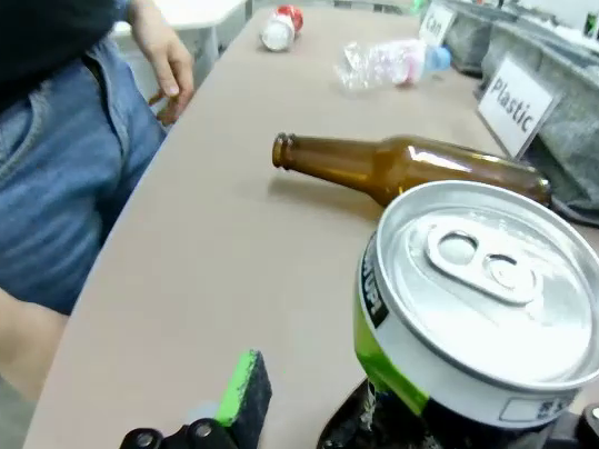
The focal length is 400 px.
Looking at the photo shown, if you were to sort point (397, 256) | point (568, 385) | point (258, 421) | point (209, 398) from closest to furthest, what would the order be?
point (568, 385) → point (397, 256) → point (258, 421) → point (209, 398)

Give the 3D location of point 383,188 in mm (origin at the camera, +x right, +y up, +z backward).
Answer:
(54, 24, -256)

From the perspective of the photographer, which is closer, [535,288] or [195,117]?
[535,288]

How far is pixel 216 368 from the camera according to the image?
0.186 metres

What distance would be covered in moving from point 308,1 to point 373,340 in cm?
171.0

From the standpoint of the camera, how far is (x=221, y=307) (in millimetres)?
215

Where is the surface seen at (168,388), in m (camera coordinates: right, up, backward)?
(-0.064, -0.078, -0.176)

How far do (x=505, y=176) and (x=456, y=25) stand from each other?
409 mm

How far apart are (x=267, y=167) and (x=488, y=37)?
1.295 feet

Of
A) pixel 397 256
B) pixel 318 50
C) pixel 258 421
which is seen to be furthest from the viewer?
pixel 318 50

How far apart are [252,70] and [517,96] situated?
318 mm

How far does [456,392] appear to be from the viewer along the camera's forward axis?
0.059m

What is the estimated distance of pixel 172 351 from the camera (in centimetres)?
19.2

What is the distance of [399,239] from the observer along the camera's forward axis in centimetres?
7.9

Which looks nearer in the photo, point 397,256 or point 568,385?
point 568,385

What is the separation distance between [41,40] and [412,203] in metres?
0.314

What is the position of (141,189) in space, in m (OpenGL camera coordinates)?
(-0.123, 0.028, -0.298)

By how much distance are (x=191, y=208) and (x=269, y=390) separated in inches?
6.51

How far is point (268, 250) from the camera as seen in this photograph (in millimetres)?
250

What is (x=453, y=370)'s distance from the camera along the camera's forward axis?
0.193 ft

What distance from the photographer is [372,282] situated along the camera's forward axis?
0.072m

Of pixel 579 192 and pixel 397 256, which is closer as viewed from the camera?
pixel 397 256

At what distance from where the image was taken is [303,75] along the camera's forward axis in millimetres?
483
